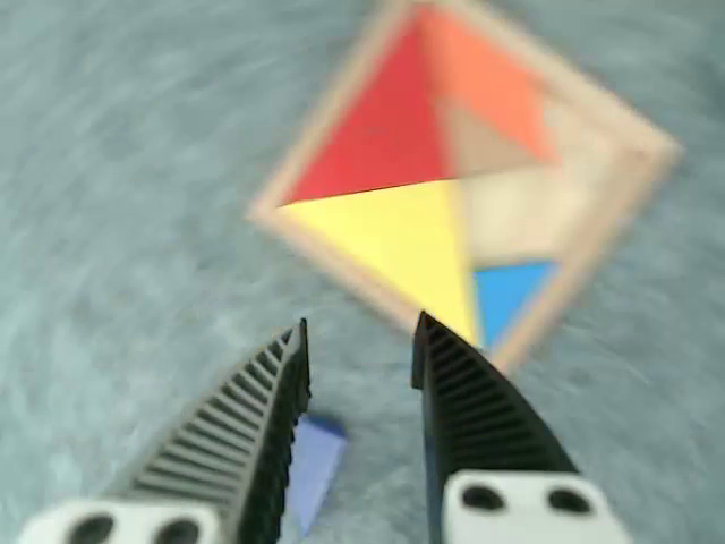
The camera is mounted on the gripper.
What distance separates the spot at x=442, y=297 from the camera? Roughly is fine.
21 cm
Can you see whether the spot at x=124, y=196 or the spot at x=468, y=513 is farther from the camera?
the spot at x=124, y=196
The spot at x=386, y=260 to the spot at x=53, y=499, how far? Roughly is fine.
19 cm
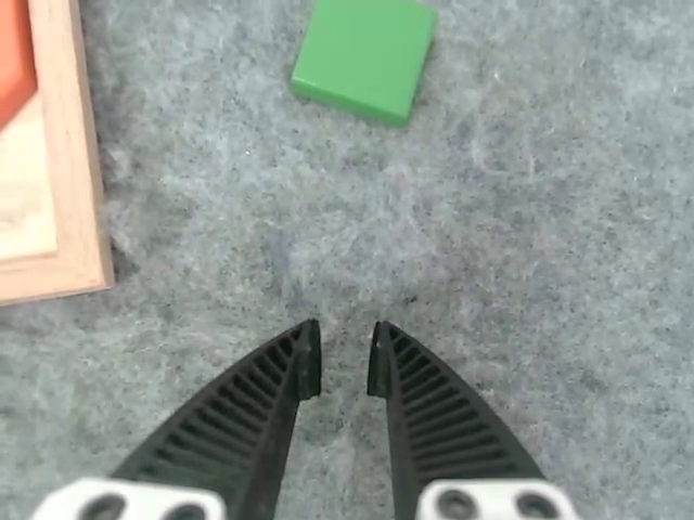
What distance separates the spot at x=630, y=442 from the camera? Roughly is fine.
16 cm
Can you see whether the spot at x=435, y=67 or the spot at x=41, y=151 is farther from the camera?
the spot at x=435, y=67
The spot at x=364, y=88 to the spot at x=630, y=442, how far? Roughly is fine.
14 cm
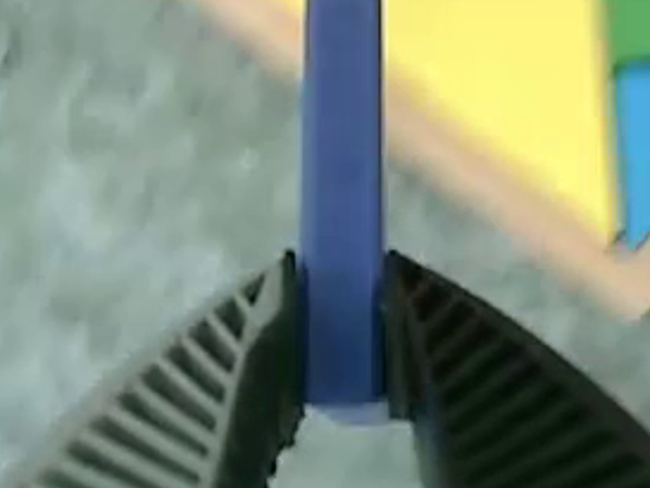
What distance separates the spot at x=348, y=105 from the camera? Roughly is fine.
13 cm
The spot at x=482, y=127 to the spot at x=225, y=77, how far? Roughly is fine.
5 cm
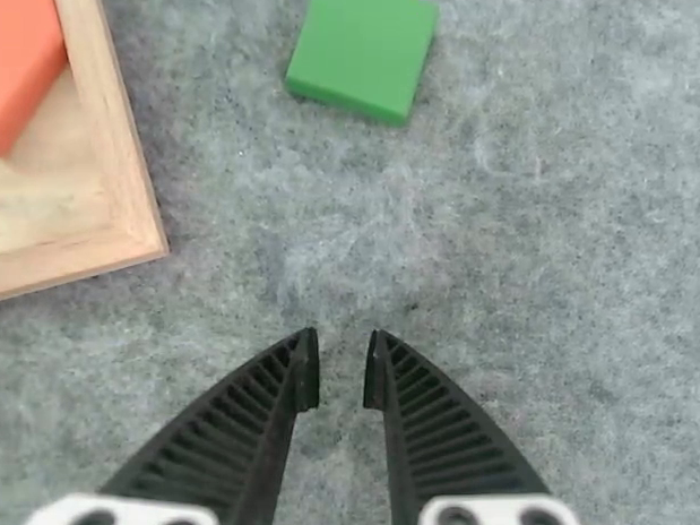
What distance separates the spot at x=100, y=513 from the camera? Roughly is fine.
7 cm
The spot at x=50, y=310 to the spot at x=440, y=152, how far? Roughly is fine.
12 cm
